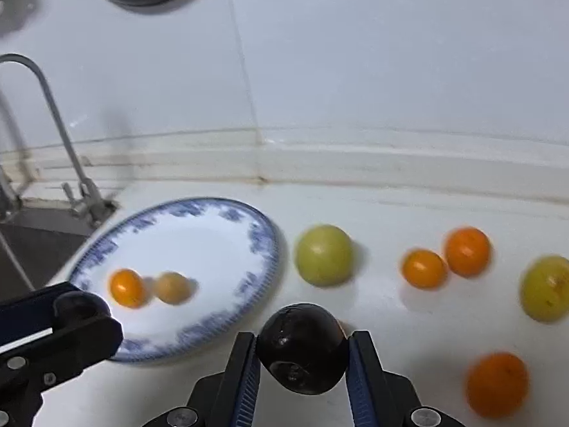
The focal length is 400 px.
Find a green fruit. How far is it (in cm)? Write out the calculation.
Location: (323, 248)
Endpoints: (324, 225), (324, 286)
Size in pixels = 286 − 225 = 61 px
Real size ≈ 4.8 cm
Depth = focal length × real size ÷ size in pixels = 400 × 4.8 ÷ 61 = 31.5 cm
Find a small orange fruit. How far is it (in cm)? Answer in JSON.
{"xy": [497, 379], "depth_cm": 19.7}
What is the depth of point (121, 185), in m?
0.532
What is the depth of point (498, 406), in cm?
19.3
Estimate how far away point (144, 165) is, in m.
0.518
